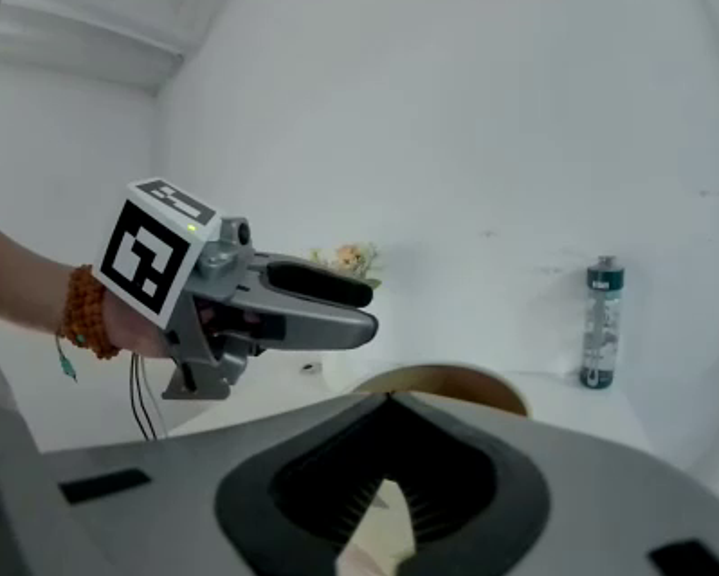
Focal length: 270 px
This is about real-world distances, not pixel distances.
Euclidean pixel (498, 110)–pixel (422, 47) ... 25 cm
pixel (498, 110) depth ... 44 cm
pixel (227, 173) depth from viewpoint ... 88 cm
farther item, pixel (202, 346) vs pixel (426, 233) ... Pixel (426, 233)
